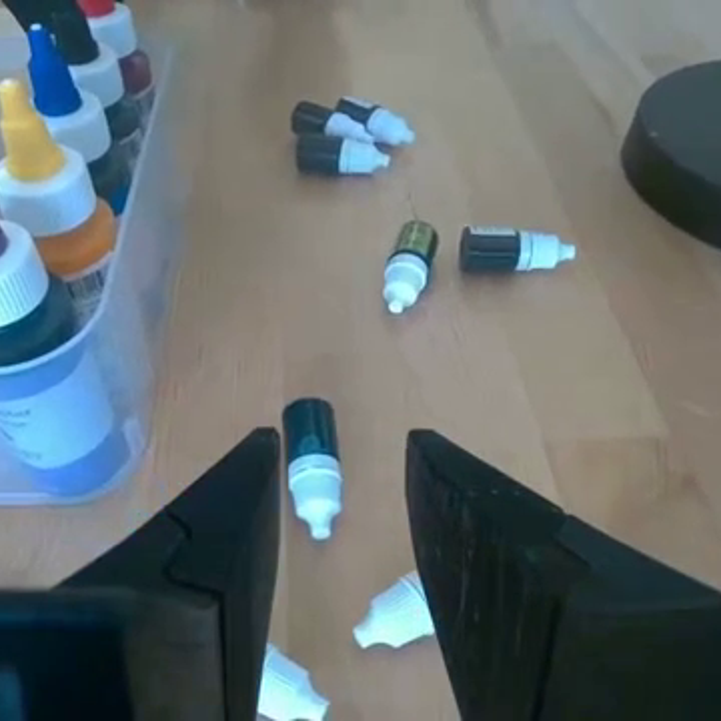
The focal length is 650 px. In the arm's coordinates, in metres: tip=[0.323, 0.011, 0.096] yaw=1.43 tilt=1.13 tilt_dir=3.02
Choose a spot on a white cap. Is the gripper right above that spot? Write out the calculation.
White cap: pixel (397, 623)
Going straight down, the gripper lands at: (341, 684)
Gap right in the picture ≈ 0.017 m
Gap up in the picture ≈ 0.011 m
Picture right, in the arm's axes = (cos(yaw), sin(yaw)) = (cos(1.43), sin(1.43)) = (0.140, 0.990)
Picture up, in the arm's axes = (-sin(yaw), cos(yaw)) = (-0.990, 0.140)
Move = gap right × picture right + gap up × picture up = 0.017 × (0.140, 0.990) + 0.011 × (-0.990, 0.140) = (-0.009, 0.018) m
New position = tip + move = (0.323, 0.011) + (-0.009, 0.018) = (0.314, 0.029) m
Distance to move = √((-0.009)² + 0.018²) = 0.02012 m
Lined up (within 0.02 m)? 0.02012 ≥ 0.02, so no
